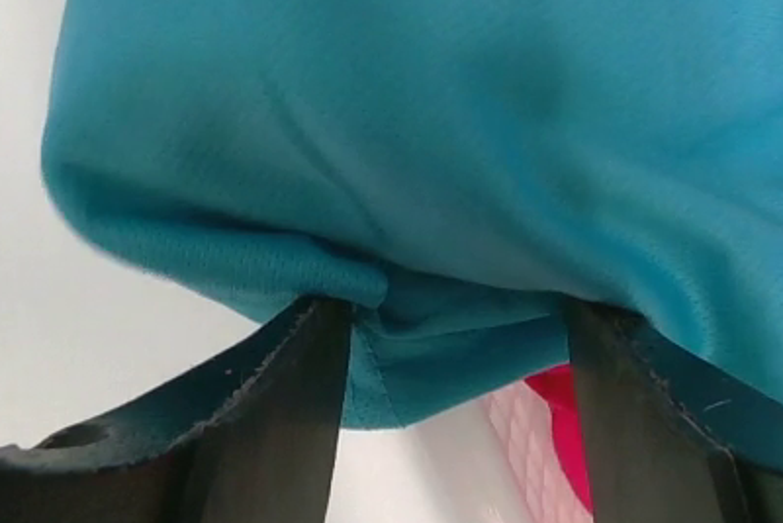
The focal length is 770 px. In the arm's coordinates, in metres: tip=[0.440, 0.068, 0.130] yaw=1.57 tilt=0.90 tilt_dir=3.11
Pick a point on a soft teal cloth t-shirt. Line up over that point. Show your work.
Soft teal cloth t-shirt: pixel (459, 32)
Where the gripper would land: (459, 295)
Gap right in the image ~ -0.001 m
Gap up in the image ~ 0.041 m
Image right, in the arm's axes = (cos(yaw), sin(yaw)) = (cos(1.57), sin(1.57)) = (0.001, 1.000)
Image up, in the arm's axes = (-sin(yaw), cos(yaw)) = (-1.000, 0.001)
Move = gap right * image right + gap up * image up = -0.001 * (0.001, 1.000) + 0.041 * (-1.000, 0.001) = (-0.041, -0.001) m
New position = tip + move = (0.440, 0.068) + (-0.041, -0.001) = (0.399, 0.067) m
Length of the move = sqrt((-0.041)**2 + (-0.001)**2) = 0.041 m
Lined up to begin with (within 0.02 m)? 0.041 >= 0.02, so no
